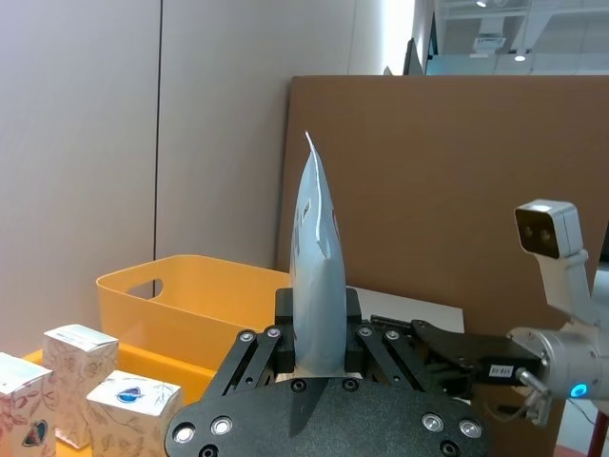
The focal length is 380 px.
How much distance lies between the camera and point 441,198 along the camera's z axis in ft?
2.755

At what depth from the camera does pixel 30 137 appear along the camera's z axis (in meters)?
0.404

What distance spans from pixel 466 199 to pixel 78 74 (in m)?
0.741

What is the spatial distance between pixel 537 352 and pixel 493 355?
0.049 metres

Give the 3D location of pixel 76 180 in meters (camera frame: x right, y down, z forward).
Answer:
(-0.283, -0.062, 0.463)

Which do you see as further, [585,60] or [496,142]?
[585,60]

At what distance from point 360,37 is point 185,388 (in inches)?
56.94

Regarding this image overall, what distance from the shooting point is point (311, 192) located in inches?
5.69

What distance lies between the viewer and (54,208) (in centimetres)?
44.2

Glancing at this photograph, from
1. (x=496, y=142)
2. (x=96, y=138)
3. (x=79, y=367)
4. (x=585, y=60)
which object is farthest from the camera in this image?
(x=585, y=60)

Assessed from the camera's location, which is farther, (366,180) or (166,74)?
(366,180)

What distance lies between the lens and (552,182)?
748 mm

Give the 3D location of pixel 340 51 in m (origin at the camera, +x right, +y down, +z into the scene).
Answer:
(0.126, -0.611, 1.275)

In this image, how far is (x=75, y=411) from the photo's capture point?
34.6cm

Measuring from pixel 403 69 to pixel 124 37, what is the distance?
2.200m

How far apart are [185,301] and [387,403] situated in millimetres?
565

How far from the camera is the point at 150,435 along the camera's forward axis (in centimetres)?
27.2

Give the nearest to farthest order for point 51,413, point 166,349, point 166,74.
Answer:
point 51,413 < point 166,349 < point 166,74

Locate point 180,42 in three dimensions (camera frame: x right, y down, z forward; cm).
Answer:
(-19.6, -29.9, 59.0)

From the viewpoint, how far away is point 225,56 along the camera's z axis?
2.308ft

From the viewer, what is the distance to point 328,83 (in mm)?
908

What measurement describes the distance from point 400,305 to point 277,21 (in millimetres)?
710

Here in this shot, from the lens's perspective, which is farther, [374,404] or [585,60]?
[585,60]
